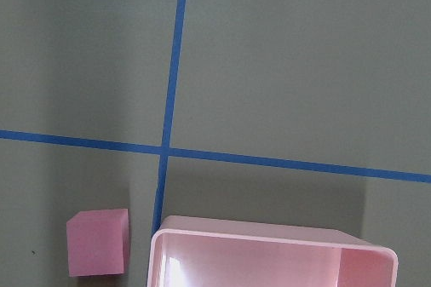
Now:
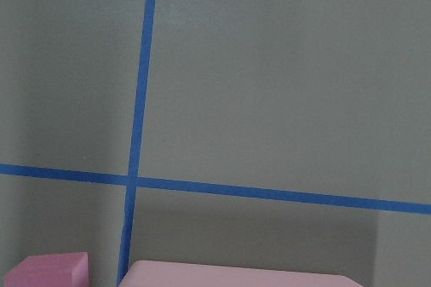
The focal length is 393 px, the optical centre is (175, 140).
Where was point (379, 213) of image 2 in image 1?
[367, 179]
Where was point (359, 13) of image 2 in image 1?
[353, 14]
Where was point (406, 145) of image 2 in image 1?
[390, 123]
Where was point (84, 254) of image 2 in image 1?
[125, 210]
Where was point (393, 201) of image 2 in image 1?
[379, 170]
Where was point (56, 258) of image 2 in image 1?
[103, 212]
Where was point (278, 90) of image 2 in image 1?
[285, 77]
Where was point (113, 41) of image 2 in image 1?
[150, 35]
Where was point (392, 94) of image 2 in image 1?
[379, 81]
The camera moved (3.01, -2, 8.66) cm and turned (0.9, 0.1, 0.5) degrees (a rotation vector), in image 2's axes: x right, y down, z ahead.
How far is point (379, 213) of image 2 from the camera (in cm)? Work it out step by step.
Match in image 1: (367, 179)
Lens distortion: small
With the camera's turn undone = (367, 179) rotated by (-0.9, -0.1, -0.5) degrees = (367, 184)
Shift in y = 184 − 213 = -29 px
Pixels from centre = 184 − 140 = 44 px
Depth = (focal length × move down − pixels from centre × move ahead) ÷ shift = (393 × (-2) − 44 × 8.66) ÷ (-29) = (-786 − 381.04) ÷ (-29) = -1167.04 ÷ (-29) = 40.2 cm
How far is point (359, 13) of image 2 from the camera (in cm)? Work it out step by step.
Match in image 1: (353, 14)
Lens distortion: small
With the camera's turn undone = (353, 14) rotated by (-0.9, -0.1, -0.5) degrees = (350, 19)
Shift in x = 350 − 359 = -9 px, too small to triangulate
Depth ≈ 40.0 cm
